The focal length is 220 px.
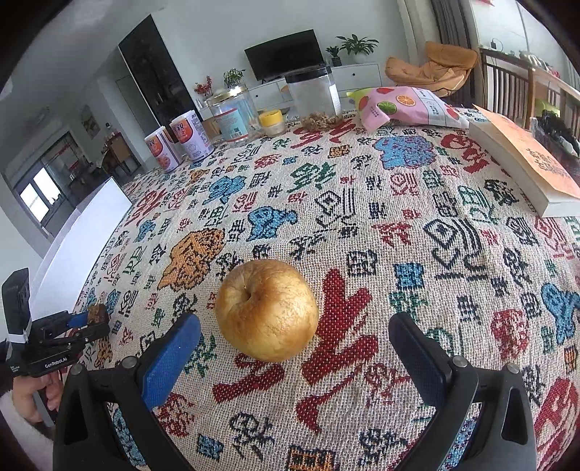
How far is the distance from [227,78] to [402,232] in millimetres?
3105

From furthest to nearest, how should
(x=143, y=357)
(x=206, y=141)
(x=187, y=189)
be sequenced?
(x=206, y=141)
(x=187, y=189)
(x=143, y=357)

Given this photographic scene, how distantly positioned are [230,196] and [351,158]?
174 mm

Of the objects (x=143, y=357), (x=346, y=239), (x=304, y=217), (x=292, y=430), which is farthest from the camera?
(x=304, y=217)

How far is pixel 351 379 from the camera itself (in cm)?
12.0

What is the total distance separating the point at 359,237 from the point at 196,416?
19.4 cm

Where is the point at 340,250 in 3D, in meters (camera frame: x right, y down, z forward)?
(0.037, 0.001, 0.174)

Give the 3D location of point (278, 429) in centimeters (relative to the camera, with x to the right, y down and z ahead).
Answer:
(-0.9, 11.7, 10.9)

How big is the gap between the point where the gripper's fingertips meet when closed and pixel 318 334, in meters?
0.034

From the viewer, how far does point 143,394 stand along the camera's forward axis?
49mm

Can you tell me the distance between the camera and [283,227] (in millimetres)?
228

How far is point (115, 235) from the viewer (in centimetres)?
39.4

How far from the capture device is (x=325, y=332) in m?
0.147

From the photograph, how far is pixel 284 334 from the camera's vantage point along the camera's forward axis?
112mm

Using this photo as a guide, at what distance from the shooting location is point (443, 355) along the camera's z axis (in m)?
0.063

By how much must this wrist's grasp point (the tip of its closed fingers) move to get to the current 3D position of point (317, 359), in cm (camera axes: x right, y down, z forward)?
(1.5, 3.7, 0.6)

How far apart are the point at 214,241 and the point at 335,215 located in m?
0.139

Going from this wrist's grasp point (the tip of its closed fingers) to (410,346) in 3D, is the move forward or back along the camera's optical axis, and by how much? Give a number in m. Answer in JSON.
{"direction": "back", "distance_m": 0.049}

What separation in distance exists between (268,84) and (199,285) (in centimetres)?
279.0

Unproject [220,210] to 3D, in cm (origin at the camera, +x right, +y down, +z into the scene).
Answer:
(-9.8, -5.2, 28.5)

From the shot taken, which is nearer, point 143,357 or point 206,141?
point 143,357

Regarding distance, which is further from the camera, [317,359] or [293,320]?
[317,359]

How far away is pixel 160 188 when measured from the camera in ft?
1.474

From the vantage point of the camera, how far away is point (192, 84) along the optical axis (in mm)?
2189

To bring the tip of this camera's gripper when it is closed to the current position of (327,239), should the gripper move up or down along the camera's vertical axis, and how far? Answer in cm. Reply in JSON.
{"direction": "up", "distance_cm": 4.5}

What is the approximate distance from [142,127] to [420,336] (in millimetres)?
4982

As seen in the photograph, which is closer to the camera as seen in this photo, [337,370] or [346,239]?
[337,370]
